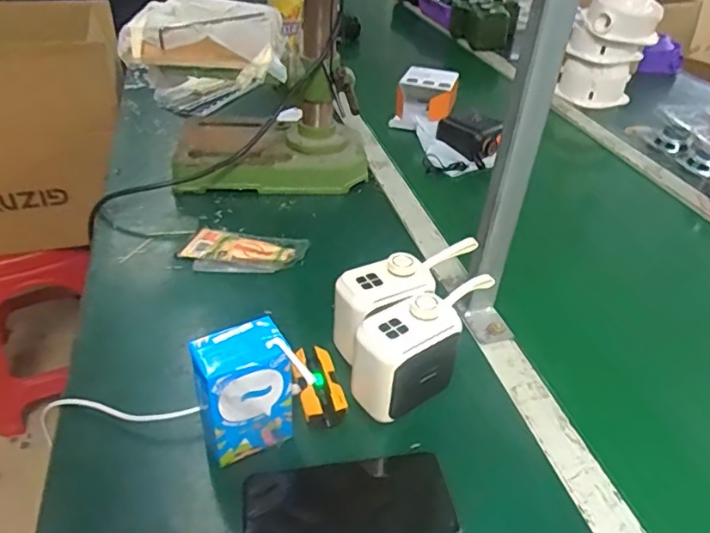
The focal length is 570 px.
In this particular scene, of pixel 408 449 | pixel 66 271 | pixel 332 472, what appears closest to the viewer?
pixel 408 449

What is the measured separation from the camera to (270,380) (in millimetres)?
430

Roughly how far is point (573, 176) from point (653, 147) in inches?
7.67

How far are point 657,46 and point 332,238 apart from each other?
42.31 inches

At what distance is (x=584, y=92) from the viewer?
1.172 meters

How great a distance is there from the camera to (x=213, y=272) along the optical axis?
674 mm

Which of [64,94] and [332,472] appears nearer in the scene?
[332,472]

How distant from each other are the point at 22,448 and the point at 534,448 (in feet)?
4.511

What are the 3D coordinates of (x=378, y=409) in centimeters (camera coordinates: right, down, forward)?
(2.0, 12.2, 48.3)

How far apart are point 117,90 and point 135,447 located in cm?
86.7

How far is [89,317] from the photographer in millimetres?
584

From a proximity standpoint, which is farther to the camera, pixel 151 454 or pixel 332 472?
pixel 332 472

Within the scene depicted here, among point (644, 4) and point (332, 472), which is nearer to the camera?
point (332, 472)

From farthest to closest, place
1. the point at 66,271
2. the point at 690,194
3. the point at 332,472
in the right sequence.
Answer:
1. the point at 66,271
2. the point at 690,194
3. the point at 332,472

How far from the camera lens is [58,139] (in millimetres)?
1185

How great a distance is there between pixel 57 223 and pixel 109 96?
0.312 metres

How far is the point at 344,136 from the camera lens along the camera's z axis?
888mm

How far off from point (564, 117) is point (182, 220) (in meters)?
0.797

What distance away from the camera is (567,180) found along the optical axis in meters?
1.210

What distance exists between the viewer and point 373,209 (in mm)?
803

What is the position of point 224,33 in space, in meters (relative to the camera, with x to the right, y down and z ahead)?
(-0.171, -0.306, 0.744)

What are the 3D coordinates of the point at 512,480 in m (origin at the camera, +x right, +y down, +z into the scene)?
(0.127, 0.172, 0.455)

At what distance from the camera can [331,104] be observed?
0.833 metres
